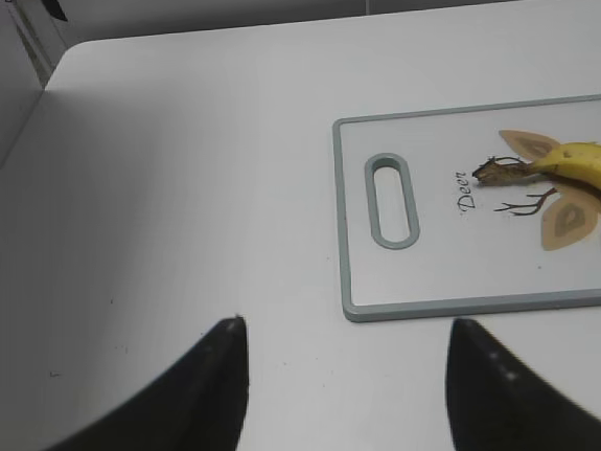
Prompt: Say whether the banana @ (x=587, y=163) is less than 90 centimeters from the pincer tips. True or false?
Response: True

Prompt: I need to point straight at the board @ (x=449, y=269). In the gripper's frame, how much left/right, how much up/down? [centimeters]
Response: Right: 8.4 centimeters and down: 10.3 centimeters

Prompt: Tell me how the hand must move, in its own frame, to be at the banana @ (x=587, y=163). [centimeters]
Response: Right: 20.2 centimeters, down: 3.2 centimeters and forward: 31.4 centimeters

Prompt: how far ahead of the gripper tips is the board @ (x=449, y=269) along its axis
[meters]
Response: 0.260 meters

